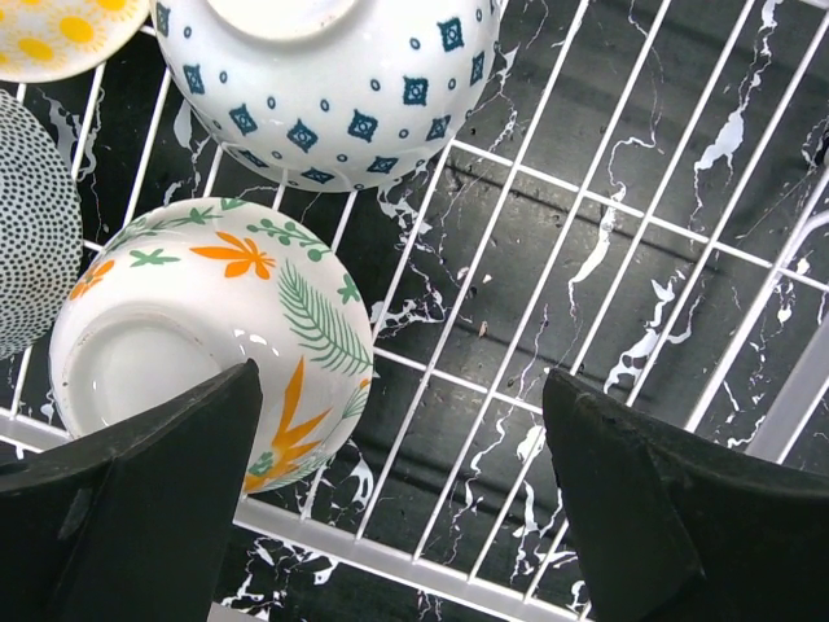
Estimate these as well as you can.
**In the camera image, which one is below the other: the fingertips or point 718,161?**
the fingertips

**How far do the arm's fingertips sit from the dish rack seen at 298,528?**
10.3 cm

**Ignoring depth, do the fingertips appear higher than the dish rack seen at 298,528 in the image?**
yes

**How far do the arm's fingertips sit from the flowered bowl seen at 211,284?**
6.1 cm

